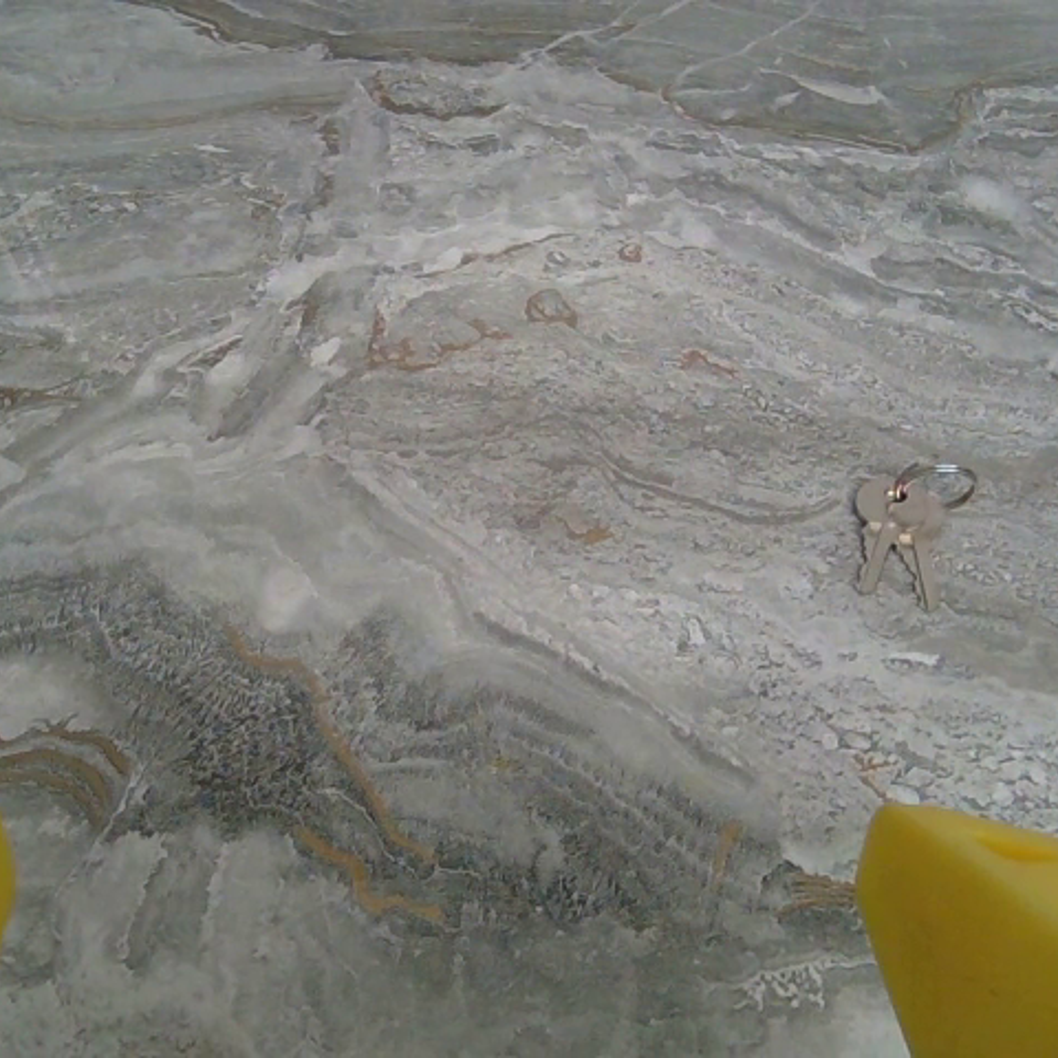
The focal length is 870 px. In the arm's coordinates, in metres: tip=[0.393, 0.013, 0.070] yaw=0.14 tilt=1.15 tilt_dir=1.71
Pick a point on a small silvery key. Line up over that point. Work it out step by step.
Small silvery key: at (904, 516)
Where the gripper would land: (421, 972)
Offset right in the picture ~ 0.103 m
Offset up in the picture ~ 0.088 m
Picture right, in the arm's axes = (cos(yaw), sin(yaw)) = (cos(0.14), sin(0.14)) = (0.990, 0.140)
Picture up, in the arm's axes = (-sin(yaw), cos(yaw)) = (-0.140, 0.990)
Move = offset right * picture right + offset up * picture up = 0.103 * (0.990, 0.140) + 0.088 * (-0.140, 0.990) = (0.090, 0.102) m
Target = tip + move = (0.393, 0.013) + (0.090, 0.102) = (0.483, 0.115) m
Distance to move = sqrt(0.090**2 + 0.102**2) = 0.136 m
Lined up to begin with (within 0.02 m)? 0.136 >= 0.02, so no
